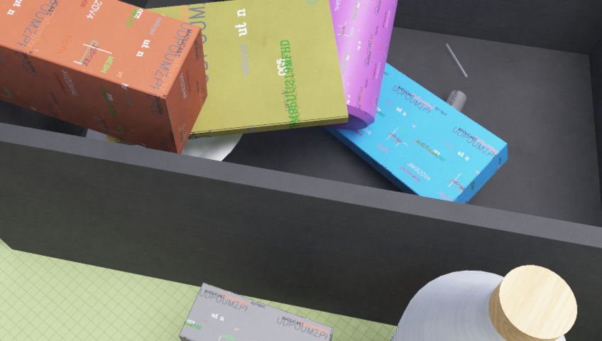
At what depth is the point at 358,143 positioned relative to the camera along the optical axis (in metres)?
0.584

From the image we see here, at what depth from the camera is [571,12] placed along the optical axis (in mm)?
659

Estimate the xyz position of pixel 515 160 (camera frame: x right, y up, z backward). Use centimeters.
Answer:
(23.6, 1.1, -62.5)

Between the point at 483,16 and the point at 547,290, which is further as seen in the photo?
the point at 483,16

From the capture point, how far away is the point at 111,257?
53.1 centimetres

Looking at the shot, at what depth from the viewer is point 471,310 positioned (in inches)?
9.97

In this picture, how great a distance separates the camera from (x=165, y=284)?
553 millimetres

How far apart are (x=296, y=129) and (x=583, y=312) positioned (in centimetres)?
34.8

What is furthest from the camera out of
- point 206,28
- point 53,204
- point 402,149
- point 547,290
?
point 402,149

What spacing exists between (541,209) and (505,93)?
6.13 inches

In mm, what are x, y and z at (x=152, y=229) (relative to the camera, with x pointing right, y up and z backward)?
(-118, -47, -453)

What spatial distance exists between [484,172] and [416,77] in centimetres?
19.1

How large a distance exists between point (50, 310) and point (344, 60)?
1.199 feet

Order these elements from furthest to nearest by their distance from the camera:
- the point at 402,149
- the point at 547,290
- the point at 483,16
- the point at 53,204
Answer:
the point at 483,16
the point at 402,149
the point at 53,204
the point at 547,290

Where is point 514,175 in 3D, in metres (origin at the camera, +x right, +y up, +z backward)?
(0.232, -0.005, -0.615)

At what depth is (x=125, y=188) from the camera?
0.399 meters

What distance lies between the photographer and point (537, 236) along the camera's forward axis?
33.9 cm

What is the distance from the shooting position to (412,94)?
58.6 centimetres

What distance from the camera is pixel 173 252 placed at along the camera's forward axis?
0.487 m

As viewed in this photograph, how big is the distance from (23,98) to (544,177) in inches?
20.25

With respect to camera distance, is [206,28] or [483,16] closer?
[206,28]

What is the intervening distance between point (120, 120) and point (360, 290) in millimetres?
235
